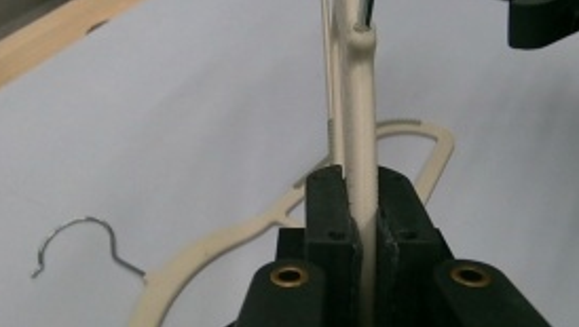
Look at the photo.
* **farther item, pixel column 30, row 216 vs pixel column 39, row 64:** pixel column 39, row 64
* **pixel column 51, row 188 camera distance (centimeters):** 33
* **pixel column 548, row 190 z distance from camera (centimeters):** 32
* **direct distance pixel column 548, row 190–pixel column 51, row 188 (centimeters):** 35
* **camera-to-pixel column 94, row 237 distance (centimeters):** 31
